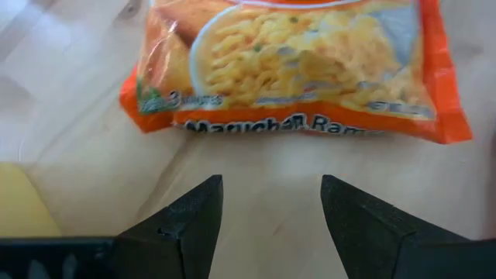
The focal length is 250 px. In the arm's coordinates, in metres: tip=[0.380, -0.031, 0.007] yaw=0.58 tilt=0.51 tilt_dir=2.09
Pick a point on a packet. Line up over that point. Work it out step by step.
Packet: at (335, 67)
Going straight down, the gripper lands at: (270, 185)
Gap right in the image ≈ 0.021 m
Gap up in the image ≈ 0.043 m
Image right, in the arm's axes = (cos(yaw), sin(yaw)) = (cos(0.58), sin(0.58)) = (0.836, 0.548)
Image up, in the arm's axes = (-sin(yaw), cos(yaw)) = (-0.548, 0.836)
Move = gap right * image right + gap up * image up = 0.021 * (0.836, 0.548) + 0.043 * (-0.548, 0.836) = (-0.006, 0.047) m
Target = tip + move = (0.380, -0.031) + (-0.006, 0.047) = (0.374, 0.016) m
Distance to move = sqrt((-0.006)^2 + 0.047^2) = 0.047 m
Lined up before the move (within 0.02 m)? 0.047 >= 0.02, so no
